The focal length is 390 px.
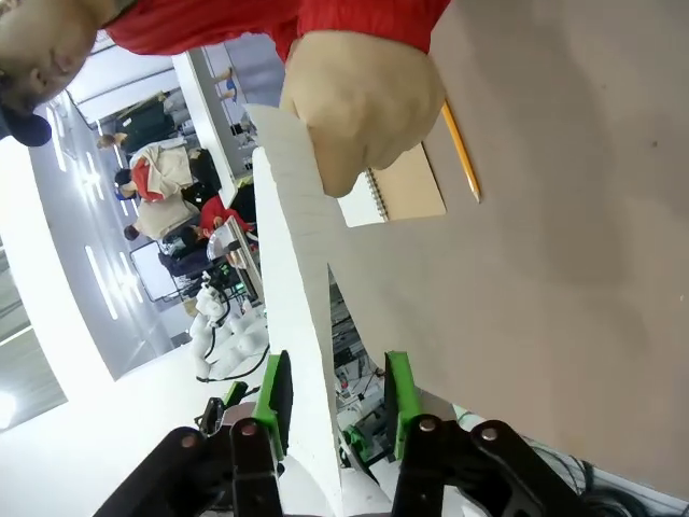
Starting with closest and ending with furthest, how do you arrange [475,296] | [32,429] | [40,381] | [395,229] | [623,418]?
[623,418] < [475,296] < [395,229] < [32,429] < [40,381]

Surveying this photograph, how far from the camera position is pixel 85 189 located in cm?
424.9

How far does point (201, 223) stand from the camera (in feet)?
12.114

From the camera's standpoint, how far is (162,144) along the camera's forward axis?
136.23 inches

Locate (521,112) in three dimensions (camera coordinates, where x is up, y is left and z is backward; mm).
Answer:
(128, -146, -284)

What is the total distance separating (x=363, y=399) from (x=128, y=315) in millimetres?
3301

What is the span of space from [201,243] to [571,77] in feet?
12.606

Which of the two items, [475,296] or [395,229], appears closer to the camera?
[475,296]

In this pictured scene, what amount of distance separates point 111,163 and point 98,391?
3.342m

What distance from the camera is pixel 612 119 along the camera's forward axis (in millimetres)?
214

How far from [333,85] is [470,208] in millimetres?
275

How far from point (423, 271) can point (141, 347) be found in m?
4.883

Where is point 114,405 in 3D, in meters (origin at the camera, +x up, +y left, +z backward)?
(-1.380, 2.304, -3.275)

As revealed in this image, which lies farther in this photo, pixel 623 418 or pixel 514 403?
pixel 514 403

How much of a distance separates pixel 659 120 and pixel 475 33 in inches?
6.80

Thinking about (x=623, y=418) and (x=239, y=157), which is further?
(x=239, y=157)

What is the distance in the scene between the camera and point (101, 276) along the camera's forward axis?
405.8cm

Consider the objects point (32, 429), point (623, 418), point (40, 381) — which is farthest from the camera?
point (40, 381)

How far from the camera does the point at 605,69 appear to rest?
0.199m

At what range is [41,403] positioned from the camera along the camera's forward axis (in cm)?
318.2

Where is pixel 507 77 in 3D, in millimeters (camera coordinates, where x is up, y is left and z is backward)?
(157, -134, -278)

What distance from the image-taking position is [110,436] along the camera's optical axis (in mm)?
3042

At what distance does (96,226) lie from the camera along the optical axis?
428.7 centimetres
